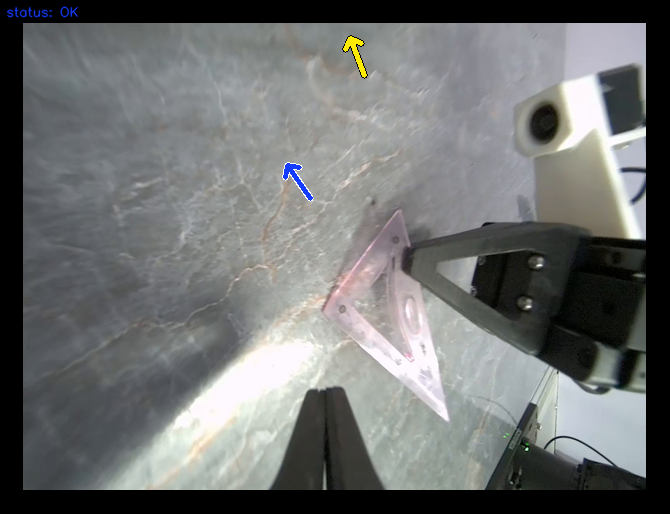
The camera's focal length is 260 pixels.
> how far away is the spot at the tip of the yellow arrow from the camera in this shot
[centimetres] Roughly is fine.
13 centimeters
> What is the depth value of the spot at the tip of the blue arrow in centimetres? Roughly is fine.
12 centimeters
